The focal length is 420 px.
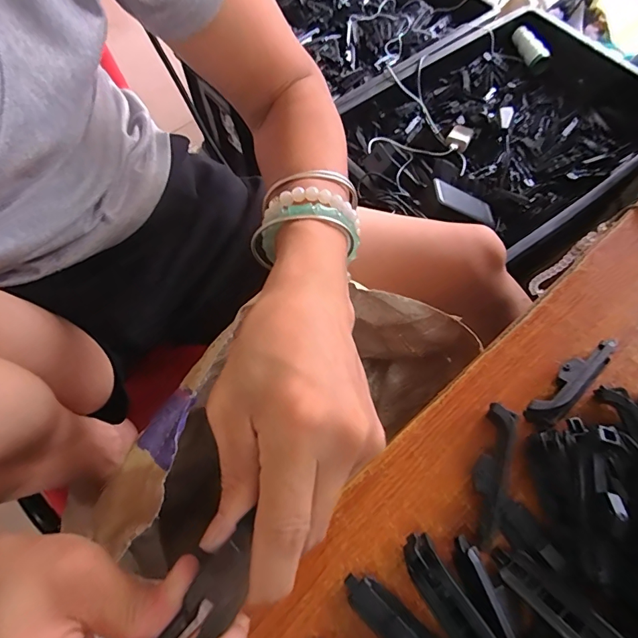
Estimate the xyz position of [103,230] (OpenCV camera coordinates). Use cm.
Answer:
(-15.6, -6.4, 30.8)

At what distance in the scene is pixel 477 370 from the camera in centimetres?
26.5

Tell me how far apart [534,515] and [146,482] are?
236mm

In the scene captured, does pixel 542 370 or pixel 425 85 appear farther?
pixel 425 85

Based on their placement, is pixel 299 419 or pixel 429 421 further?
pixel 429 421

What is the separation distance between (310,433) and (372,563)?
12.5 centimetres

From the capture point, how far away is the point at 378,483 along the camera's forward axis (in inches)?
9.35

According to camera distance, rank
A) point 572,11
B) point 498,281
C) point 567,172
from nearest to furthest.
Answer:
point 498,281 < point 567,172 < point 572,11

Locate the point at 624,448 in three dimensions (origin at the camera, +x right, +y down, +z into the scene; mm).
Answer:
(167, 71, 231)

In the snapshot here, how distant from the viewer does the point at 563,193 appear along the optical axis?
2.437 ft

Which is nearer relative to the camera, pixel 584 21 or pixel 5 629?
pixel 5 629

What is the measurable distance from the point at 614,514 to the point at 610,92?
0.935m

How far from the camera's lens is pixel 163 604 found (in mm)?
148

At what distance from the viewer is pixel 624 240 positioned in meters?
0.307

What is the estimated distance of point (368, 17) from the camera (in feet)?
3.104

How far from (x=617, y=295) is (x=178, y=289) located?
35.1cm

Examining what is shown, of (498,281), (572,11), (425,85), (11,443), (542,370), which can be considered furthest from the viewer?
(572,11)

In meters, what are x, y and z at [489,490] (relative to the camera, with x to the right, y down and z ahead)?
(0.091, 0.092, 0.226)

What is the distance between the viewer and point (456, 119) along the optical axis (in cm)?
81.8

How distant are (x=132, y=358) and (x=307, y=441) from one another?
0.298m

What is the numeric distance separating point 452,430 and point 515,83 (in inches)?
34.88

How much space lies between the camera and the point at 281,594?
147 millimetres

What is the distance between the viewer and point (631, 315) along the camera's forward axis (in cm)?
28.0
